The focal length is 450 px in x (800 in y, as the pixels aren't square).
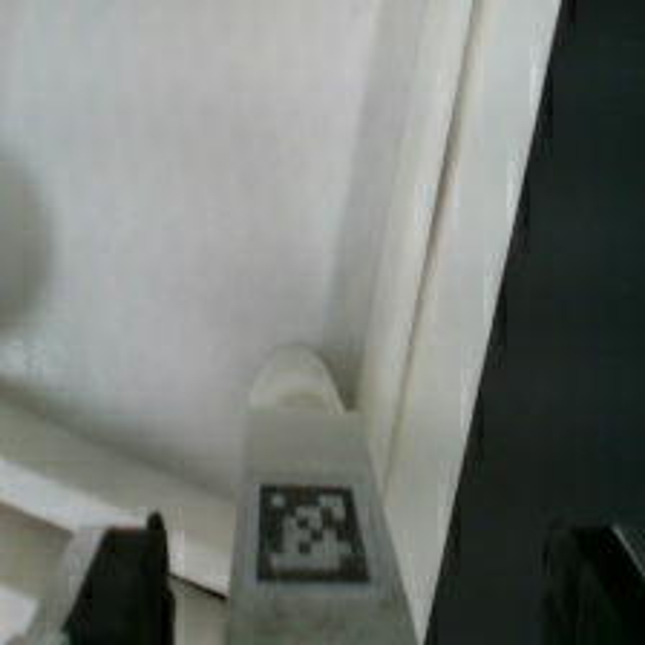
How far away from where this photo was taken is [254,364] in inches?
6.04

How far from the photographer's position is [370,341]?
0.154 meters

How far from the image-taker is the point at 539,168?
16.6cm

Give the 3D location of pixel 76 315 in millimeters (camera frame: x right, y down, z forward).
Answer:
(-79, 0, 144)

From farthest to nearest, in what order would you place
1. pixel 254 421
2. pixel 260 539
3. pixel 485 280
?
pixel 485 280 → pixel 254 421 → pixel 260 539

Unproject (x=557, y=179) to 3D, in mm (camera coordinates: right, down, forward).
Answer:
(84, -28, 167)

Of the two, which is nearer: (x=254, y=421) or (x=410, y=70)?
(x=254, y=421)

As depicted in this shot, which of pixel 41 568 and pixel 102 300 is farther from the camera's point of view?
pixel 102 300

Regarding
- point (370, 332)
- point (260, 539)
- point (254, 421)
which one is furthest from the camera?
point (370, 332)

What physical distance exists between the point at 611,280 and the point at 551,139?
0.039 meters

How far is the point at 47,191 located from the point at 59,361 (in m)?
0.030

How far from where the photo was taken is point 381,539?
0.293ft

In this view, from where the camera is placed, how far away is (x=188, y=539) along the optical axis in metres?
0.130

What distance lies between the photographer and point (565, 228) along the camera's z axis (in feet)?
0.554

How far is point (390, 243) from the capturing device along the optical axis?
0.150m

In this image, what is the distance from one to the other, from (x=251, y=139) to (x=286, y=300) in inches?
1.25

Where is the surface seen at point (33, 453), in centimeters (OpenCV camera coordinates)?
(-8.2, 2.1, 12.8)

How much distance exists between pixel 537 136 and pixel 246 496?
0.427 ft

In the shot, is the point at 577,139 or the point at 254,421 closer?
the point at 254,421

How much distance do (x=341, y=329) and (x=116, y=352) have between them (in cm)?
7.3

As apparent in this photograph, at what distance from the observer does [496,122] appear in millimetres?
133

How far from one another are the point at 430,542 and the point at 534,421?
60 millimetres

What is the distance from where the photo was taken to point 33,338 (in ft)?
0.466
